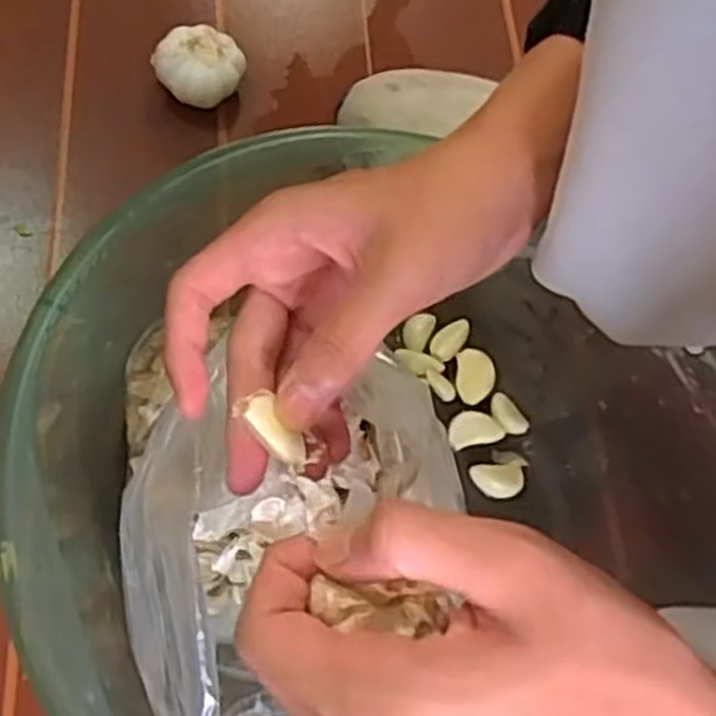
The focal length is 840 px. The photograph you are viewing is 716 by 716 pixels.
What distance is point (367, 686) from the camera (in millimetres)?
240

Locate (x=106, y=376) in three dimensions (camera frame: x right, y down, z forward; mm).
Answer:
(-123, 9, 405)

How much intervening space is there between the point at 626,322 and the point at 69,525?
0.822ft

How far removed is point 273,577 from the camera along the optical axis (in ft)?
0.896

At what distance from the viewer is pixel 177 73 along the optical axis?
0.487 m

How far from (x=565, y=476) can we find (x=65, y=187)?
1.041ft

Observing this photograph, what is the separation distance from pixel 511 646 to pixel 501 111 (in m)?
0.176

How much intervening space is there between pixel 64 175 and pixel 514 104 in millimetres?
287

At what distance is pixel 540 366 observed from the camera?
1.577 feet

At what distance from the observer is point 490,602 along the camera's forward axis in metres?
0.253

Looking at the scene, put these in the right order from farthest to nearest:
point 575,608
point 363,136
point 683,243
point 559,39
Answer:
point 363,136 > point 559,39 > point 683,243 > point 575,608

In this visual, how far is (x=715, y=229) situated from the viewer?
280mm

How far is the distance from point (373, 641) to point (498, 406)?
24.8cm

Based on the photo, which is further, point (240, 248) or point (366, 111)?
point (366, 111)

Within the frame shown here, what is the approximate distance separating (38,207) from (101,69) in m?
0.103

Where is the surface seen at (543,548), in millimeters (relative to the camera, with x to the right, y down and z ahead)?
(48, 50, 261)

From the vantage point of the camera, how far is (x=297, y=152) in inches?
15.63

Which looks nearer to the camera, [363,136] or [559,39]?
[559,39]

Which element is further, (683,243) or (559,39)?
(559,39)

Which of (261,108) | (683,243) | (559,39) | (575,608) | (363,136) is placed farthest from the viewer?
(261,108)

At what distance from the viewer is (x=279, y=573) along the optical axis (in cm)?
27.3

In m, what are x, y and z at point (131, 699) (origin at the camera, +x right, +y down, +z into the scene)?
(-0.089, 0.129, 0.341)

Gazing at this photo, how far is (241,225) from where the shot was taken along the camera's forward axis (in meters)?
0.307
